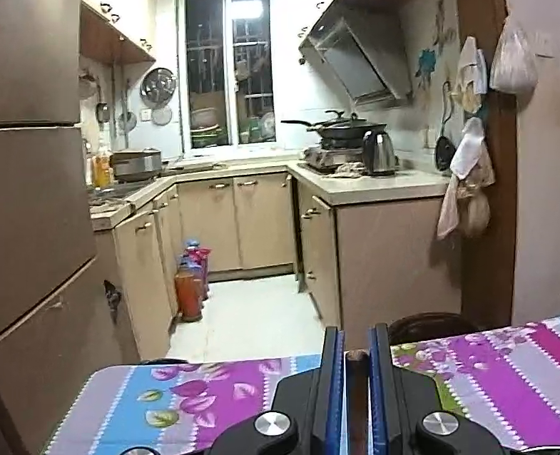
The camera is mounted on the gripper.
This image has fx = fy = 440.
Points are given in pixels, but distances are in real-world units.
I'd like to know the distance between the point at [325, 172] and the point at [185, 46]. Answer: Straight line: 6 ft.
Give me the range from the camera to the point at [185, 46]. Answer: 11 ft or so.
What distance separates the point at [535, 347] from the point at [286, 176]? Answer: About 8 ft apart.
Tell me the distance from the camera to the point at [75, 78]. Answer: I'd say 3 ft.
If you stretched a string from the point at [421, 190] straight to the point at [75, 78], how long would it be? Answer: Roughly 4 ft in a straight line.
